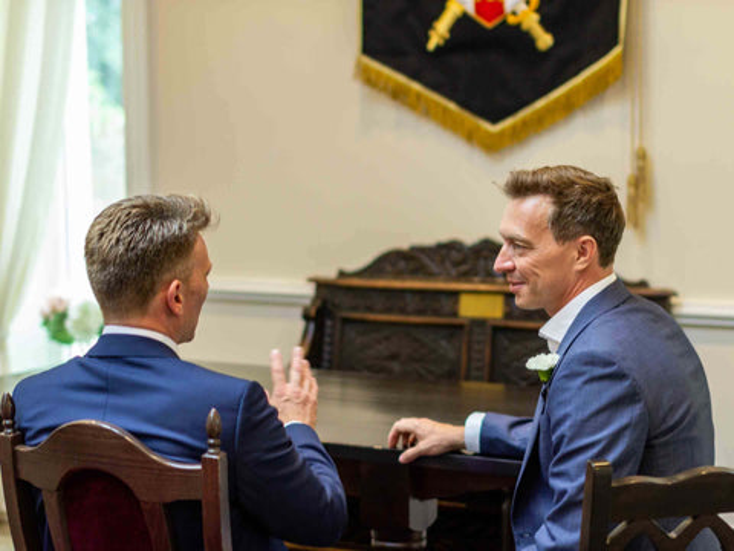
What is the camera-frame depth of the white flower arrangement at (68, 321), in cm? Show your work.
Edge pixels: (40, 320), (102, 320)
True size across the view ≈ 31.8 cm
Size in the image = 102 - 40 = 62 px
Focal length ≈ 870 px
Depth = focal length · true size / size in the image = 870 · 31.8 / 62 = 446.2 cm
